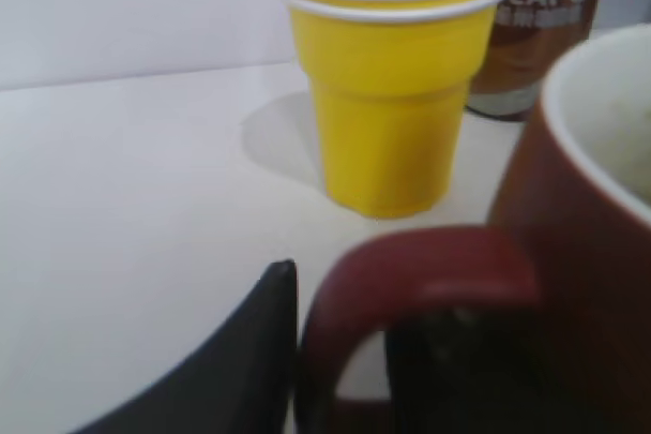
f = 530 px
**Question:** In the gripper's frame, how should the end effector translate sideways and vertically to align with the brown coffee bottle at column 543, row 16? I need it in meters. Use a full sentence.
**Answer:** To line the gripper up with the brown coffee bottle at column 543, row 16 in its own frame, it should move 0.079 m right and 0.054 m up.

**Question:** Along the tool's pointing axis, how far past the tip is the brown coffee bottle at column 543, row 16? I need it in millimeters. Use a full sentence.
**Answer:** Ignoring sideways offset, the brown coffee bottle at column 543, row 16 is ahead of the fingertips along the tool axis by 112 mm.

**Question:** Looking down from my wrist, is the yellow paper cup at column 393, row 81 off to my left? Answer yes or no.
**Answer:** No.

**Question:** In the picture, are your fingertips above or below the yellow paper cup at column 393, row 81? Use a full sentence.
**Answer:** The fingertips appear below the yellow paper cup at column 393, row 81 in the picture.

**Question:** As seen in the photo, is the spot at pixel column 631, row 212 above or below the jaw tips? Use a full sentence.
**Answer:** In the photo, the spot at pixel column 631, row 212 is above the jaw tips.

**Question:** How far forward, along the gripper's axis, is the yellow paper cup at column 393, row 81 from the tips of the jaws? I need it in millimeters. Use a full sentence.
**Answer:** The forward offset of the yellow paper cup at column 393, row 81 from the gripper's fingertips along the gripper's pointing direction is 46 mm.

